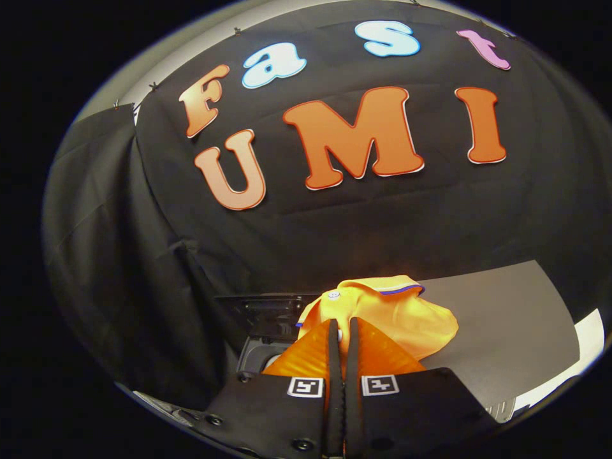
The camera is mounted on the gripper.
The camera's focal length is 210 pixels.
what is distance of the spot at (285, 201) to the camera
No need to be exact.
73 centimeters.

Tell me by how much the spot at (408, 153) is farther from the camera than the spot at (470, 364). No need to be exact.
25 centimeters.

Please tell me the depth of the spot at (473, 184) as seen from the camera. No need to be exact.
48 centimeters.

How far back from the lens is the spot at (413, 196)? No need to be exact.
58 centimeters.

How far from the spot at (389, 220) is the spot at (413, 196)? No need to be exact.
13 centimeters.

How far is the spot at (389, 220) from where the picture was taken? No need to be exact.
66 centimeters.

